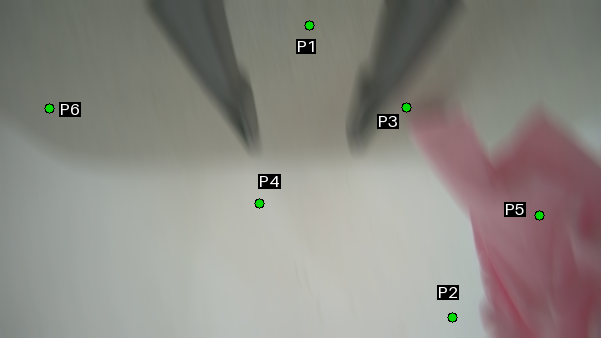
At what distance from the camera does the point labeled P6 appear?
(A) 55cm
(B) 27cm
(B) 27cm
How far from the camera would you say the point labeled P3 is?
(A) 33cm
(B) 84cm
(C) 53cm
(A) 33cm
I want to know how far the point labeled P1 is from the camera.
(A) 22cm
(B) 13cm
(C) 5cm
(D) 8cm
(A) 22cm
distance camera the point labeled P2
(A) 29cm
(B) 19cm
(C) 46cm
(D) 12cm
(C) 46cm
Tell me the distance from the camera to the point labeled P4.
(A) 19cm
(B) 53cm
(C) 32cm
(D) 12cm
(B) 53cm
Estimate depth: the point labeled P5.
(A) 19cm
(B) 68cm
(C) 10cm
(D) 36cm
(A) 19cm
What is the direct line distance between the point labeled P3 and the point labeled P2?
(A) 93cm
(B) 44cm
(B) 44cm
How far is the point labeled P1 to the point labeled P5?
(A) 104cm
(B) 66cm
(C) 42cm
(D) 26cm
(D) 26cm
